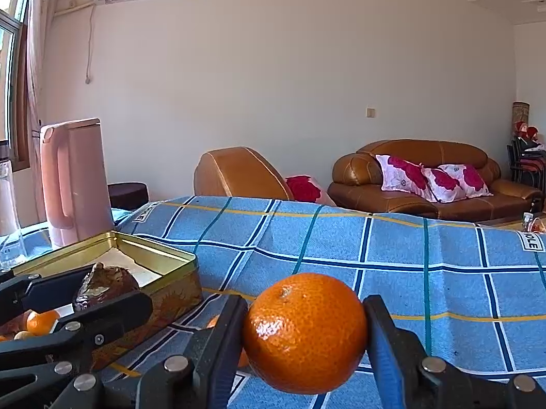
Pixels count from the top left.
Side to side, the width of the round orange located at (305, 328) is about 4.2cm.
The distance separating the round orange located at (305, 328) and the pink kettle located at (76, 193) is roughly 51.5cm.
